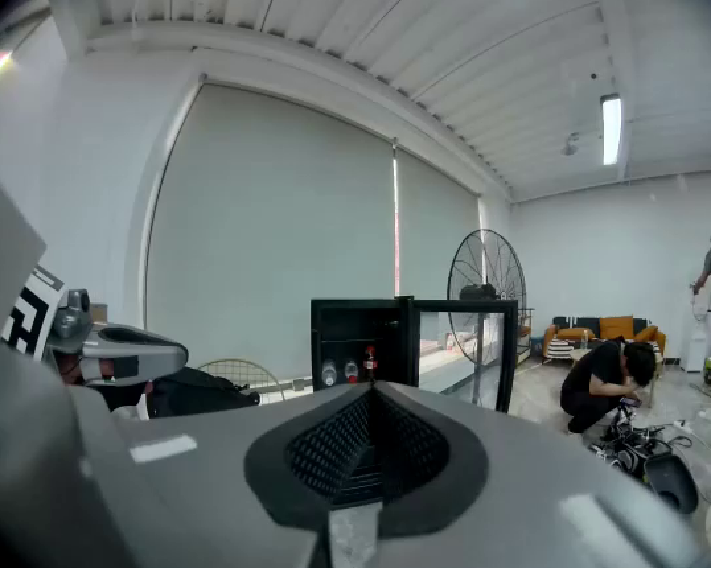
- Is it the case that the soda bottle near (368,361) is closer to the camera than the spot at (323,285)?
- Yep
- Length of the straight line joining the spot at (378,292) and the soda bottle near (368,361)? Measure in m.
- Around 0.811 m
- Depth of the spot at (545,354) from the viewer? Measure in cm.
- Around 197.5 cm
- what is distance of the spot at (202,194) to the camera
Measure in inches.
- Around 39.3 in
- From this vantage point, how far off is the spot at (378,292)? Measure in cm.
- Around 161.7 cm
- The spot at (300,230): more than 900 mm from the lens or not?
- Yep
